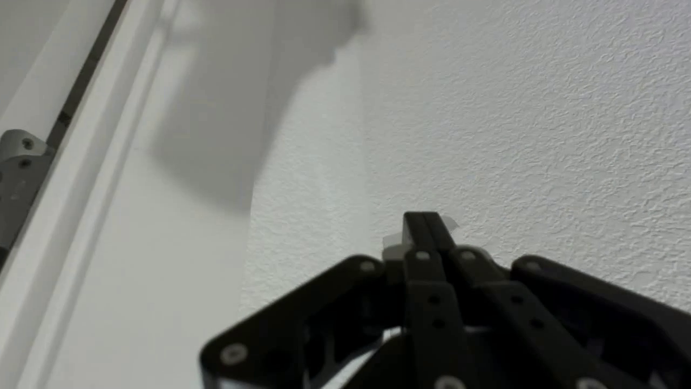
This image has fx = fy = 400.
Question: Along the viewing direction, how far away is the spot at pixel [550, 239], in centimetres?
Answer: 26.5

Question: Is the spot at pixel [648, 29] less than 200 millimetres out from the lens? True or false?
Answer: false

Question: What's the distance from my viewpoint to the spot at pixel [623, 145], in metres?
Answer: 0.262

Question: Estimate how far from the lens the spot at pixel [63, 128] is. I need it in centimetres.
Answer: 32.4

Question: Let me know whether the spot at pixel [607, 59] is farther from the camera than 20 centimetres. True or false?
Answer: true

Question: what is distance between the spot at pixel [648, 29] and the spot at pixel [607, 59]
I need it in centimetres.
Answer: 3.0

